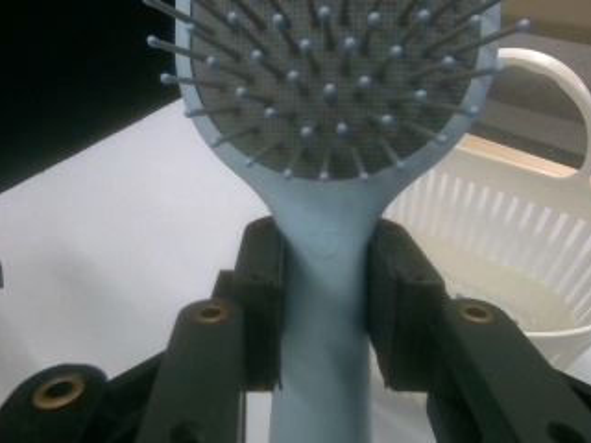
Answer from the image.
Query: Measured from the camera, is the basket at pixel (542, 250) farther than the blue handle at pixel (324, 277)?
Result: Yes.
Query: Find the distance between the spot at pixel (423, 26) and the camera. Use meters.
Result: Looks like 0.076 m.
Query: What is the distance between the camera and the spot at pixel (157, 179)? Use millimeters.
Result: It's 404 mm away.
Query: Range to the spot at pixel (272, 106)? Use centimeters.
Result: It's about 8.1 cm away.
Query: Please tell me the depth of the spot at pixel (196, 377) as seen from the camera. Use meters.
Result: Close to 0.053 m.
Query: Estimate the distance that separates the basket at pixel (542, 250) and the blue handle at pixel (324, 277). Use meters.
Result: Roughly 0.199 m in a straight line.
